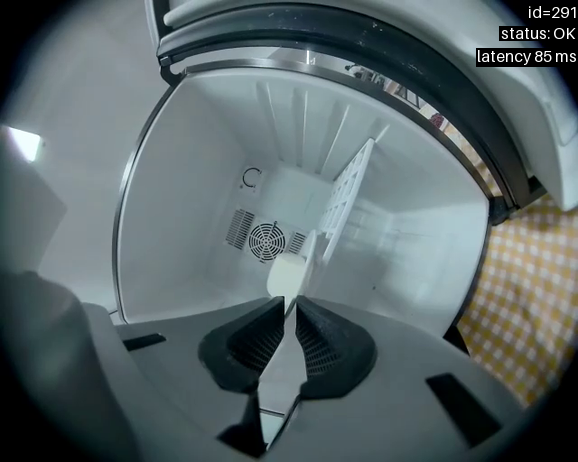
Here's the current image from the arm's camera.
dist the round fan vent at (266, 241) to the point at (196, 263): 17.6 centimetres
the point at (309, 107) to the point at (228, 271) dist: 34.6 centimetres
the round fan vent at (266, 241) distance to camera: 29.2 centimetres
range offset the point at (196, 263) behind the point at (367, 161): 16.0 centimetres
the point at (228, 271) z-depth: 31.1 centimetres
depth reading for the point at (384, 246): 26.9 centimetres
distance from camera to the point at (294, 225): 29.2 centimetres
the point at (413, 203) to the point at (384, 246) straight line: 11.8 centimetres
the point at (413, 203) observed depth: 18.6 centimetres
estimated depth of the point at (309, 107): 11.1 centimetres
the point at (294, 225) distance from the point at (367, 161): 19.5 centimetres
